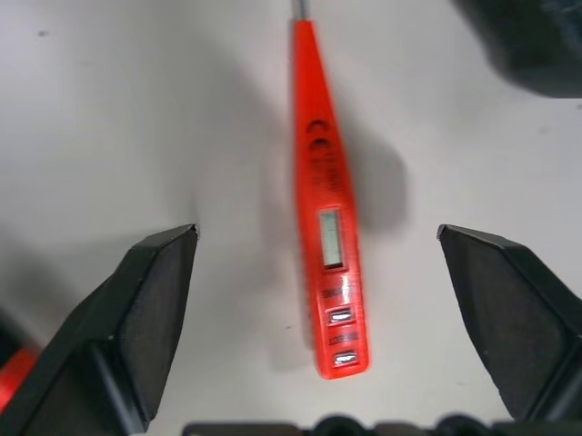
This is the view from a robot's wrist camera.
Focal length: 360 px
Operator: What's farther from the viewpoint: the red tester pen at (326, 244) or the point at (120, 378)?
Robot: the red tester pen at (326, 244)
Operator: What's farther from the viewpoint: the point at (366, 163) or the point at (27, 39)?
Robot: the point at (366, 163)
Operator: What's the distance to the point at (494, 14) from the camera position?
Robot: roughly 93mm
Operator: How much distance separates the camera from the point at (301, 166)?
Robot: roughly 93mm
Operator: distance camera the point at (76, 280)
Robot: roughly 96mm
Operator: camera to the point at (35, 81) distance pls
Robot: roughly 82mm
